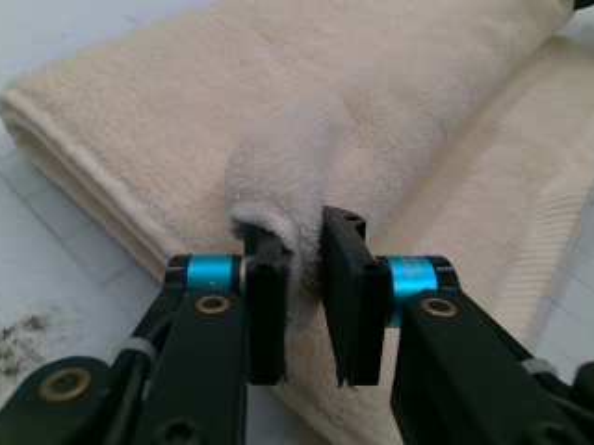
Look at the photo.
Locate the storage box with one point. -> Can't see any storage box
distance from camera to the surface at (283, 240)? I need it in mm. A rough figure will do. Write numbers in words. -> Ninety-four millimetres
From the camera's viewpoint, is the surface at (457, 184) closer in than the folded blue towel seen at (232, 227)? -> Can't see any folded blue towel
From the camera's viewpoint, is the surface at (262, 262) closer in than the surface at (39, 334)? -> Yes
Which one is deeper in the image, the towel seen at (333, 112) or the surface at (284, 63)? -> The surface at (284, 63)
